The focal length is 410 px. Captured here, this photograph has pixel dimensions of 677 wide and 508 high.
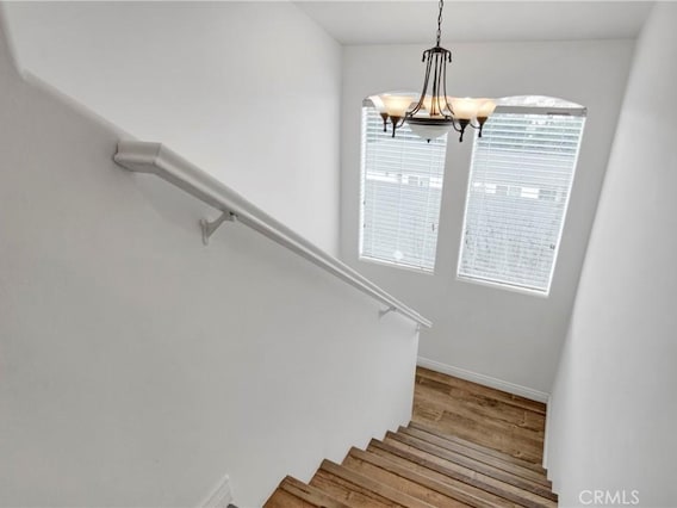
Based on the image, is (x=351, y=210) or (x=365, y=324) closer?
(x=365, y=324)

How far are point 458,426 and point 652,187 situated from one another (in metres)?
2.78

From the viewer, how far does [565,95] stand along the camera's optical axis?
296cm

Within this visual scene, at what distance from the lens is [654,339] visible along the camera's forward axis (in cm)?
118

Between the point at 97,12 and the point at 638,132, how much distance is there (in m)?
2.49

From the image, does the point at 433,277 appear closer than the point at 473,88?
No

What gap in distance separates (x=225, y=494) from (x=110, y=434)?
1.88ft

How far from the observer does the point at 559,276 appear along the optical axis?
3.43m

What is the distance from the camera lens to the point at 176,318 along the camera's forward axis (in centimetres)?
97

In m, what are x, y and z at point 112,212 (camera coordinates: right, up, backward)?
(-0.42, 0.08, -0.78)

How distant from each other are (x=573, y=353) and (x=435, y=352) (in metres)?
1.64

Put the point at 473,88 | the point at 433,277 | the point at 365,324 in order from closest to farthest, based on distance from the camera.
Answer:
the point at 365,324, the point at 473,88, the point at 433,277

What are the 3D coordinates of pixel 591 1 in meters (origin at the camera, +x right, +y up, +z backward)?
(1.41, 1.40, -2.26)

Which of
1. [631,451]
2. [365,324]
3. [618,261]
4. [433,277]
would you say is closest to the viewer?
[631,451]

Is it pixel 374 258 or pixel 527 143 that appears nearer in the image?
pixel 527 143

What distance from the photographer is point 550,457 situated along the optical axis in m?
3.05

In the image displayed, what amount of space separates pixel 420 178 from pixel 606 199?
151 centimetres

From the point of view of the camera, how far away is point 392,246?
413 centimetres

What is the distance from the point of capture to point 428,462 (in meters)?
2.52

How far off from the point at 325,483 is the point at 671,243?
5.24ft

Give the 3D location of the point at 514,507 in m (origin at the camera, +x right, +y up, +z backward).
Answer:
(0.92, -1.32, -2.13)

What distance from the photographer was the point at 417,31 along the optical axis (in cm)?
297

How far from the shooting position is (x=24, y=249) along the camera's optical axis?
64 centimetres
